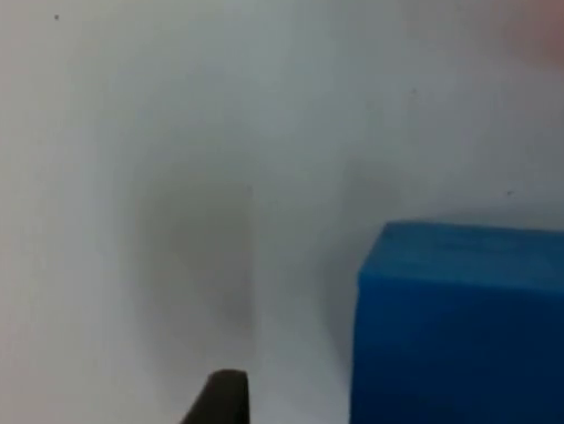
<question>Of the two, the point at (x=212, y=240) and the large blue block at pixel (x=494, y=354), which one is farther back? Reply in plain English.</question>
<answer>It would be the point at (x=212, y=240).</answer>
